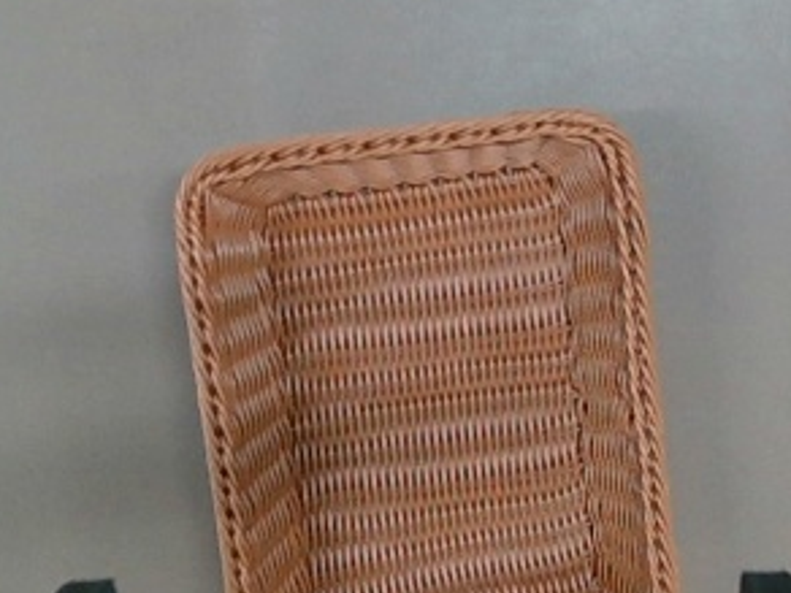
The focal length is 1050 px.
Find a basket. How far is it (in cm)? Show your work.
Pixel: (421, 323)
Edge pixels: (213, 459), (657, 408)
Span in the image = √((657 − 213)² + (459 − 408)²) = 447 px
Real span ≈ 23.9 cm
Distance from the camera = focal length × real span / span in the image = 1050 × 23.9 / 447 = 56.1 cm
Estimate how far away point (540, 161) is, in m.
0.59
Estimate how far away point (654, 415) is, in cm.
56.9
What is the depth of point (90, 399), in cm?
60.9
